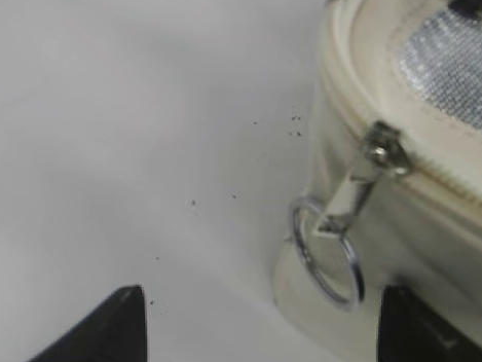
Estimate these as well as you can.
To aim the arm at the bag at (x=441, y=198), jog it 33 millimetres right and 39 millimetres up.
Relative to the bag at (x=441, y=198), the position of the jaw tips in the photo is lower.
